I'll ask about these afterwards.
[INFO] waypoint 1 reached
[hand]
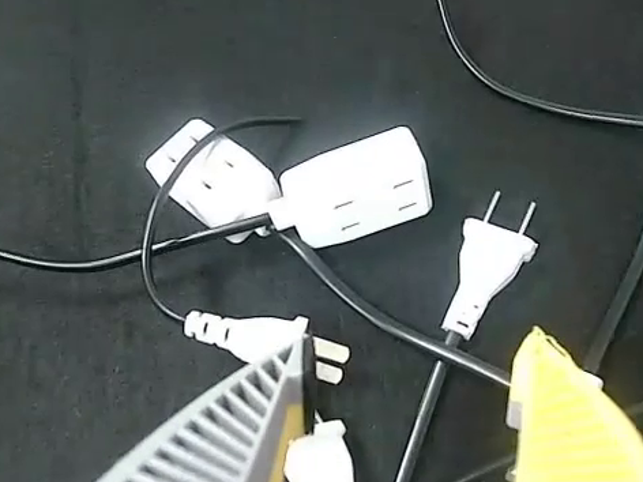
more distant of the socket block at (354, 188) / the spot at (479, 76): the spot at (479, 76)
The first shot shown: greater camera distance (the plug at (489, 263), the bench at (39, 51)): the bench
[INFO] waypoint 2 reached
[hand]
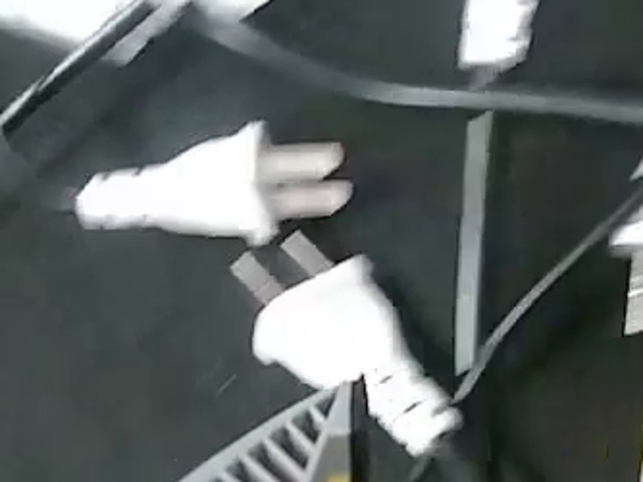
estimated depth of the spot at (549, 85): 0.169 m
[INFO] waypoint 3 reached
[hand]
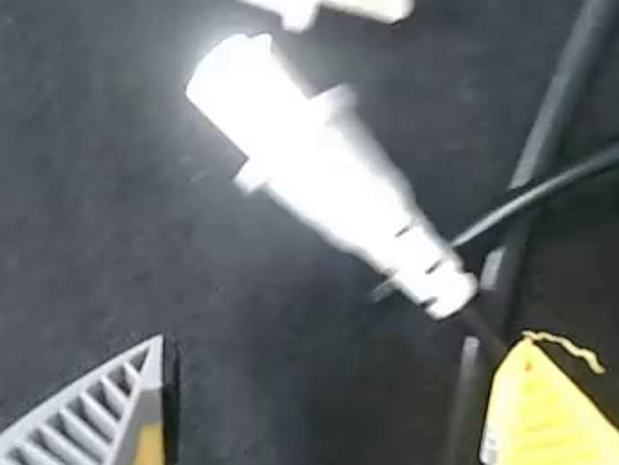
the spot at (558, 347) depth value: 0.136 m
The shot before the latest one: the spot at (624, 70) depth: 0.163 m
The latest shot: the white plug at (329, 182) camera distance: 0.129 m
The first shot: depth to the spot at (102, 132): 0.284 m
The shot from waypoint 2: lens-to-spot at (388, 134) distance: 0.184 m
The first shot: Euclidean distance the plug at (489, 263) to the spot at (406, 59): 0.111 m
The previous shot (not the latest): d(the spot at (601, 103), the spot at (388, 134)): 0.047 m
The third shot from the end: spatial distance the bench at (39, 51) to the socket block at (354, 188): 0.204 m
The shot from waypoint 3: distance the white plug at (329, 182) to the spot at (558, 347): 0.045 m
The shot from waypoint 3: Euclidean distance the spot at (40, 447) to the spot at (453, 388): 0.070 m
